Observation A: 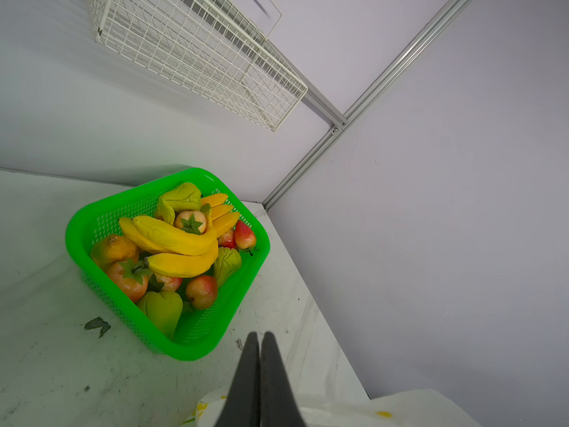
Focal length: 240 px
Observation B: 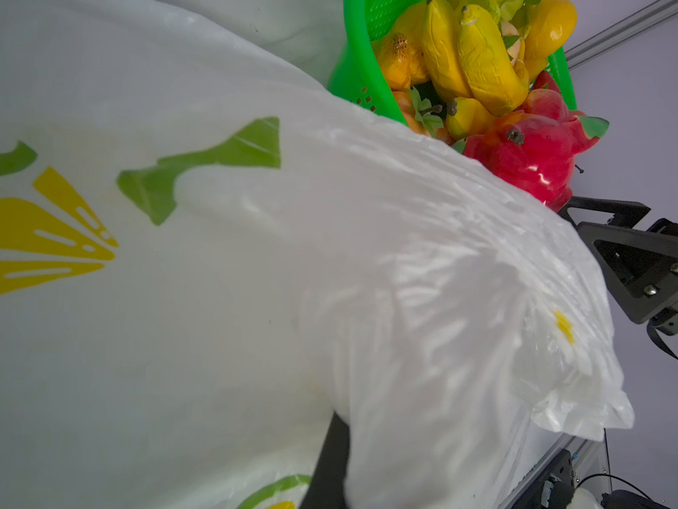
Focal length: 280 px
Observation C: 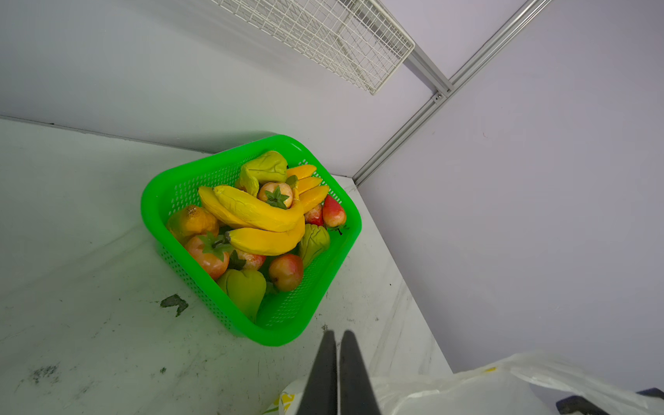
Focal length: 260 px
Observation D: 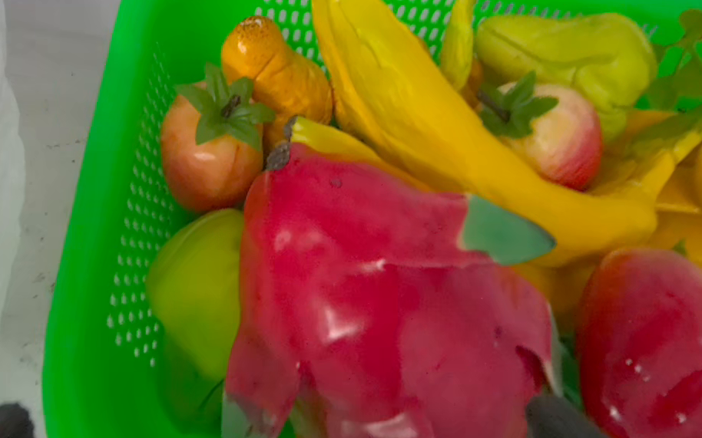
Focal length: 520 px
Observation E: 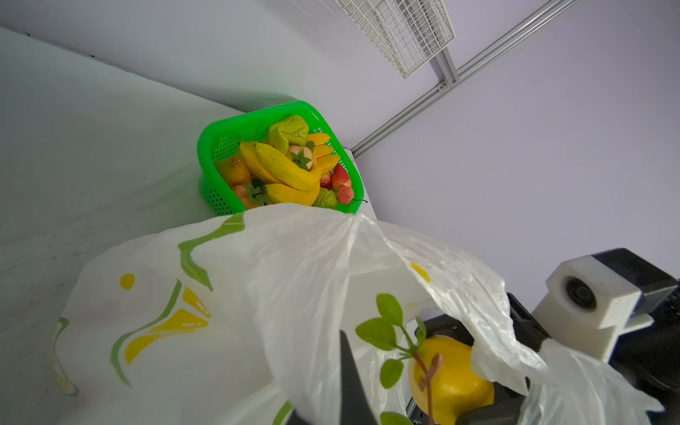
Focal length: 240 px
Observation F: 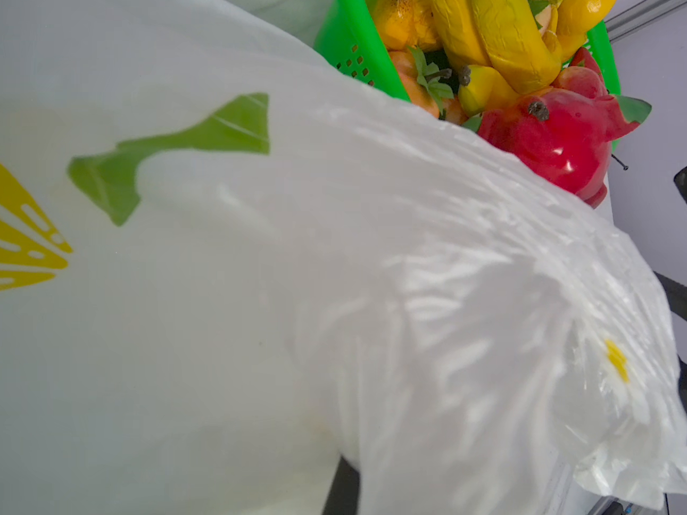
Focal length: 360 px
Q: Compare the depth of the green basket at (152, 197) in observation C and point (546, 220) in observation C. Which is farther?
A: point (546, 220) in observation C
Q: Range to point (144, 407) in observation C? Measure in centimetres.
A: 29.7
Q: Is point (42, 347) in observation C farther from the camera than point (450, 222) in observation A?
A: No.
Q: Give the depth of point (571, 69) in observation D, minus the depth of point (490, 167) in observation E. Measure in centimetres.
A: -42.3
